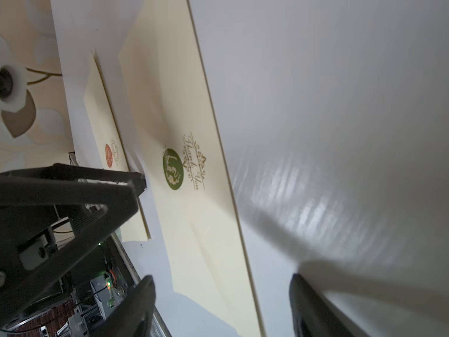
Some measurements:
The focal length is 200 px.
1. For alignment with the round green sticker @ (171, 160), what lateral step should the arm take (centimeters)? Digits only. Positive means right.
-3.9
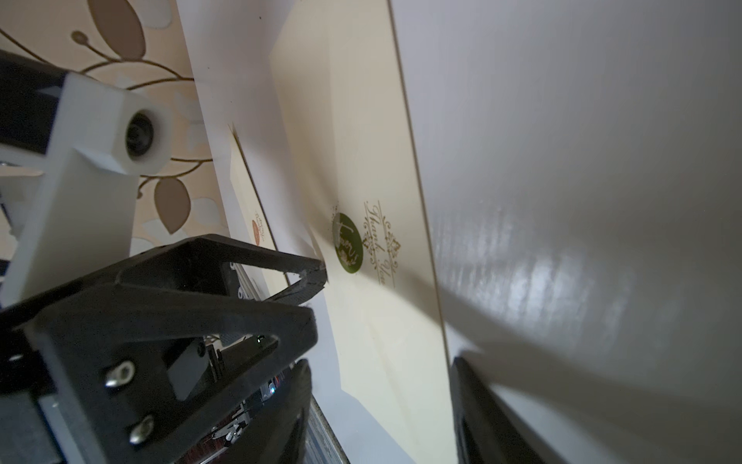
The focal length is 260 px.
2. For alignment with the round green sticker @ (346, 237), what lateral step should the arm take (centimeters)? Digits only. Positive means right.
-1.8
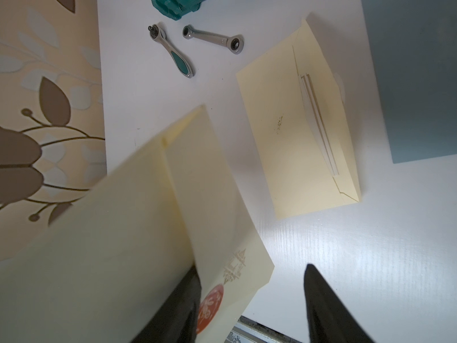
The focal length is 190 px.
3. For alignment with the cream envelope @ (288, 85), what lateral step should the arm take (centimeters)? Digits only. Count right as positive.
5.0
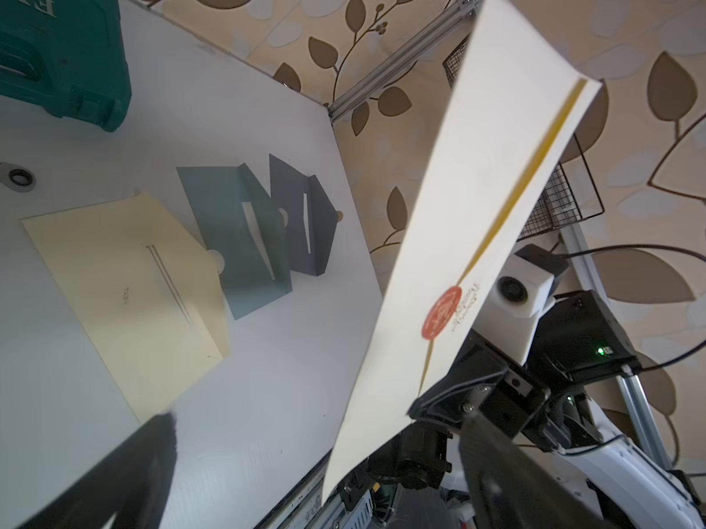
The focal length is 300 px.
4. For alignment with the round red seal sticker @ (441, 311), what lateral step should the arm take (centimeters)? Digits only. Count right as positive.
6.2
